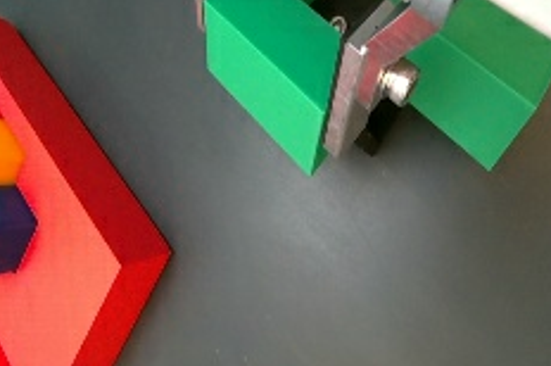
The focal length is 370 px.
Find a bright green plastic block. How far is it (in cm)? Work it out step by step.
Pixel: (269, 51)
Edge pixels: (204, 4), (327, 23)
Apparent size = √((327 - 204)² + (23 - 4)²) = 124 px
Actual size ≈ 5.2 cm
Depth = focal length × actual size / apparent size = 370 × 5.2 / 124 = 15.5 cm
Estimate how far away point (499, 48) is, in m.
0.146
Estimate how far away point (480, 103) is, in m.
0.150
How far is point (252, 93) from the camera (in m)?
0.163
